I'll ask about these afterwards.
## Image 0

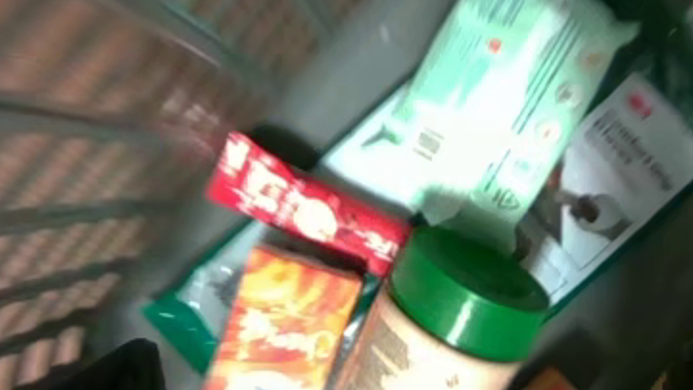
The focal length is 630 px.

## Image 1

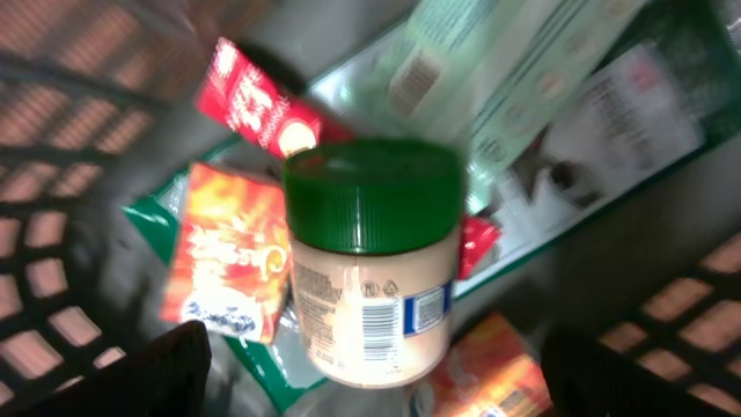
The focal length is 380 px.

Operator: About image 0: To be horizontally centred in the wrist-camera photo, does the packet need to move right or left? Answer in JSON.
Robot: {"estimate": "left"}
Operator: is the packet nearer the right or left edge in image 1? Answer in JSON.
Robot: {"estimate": "left"}
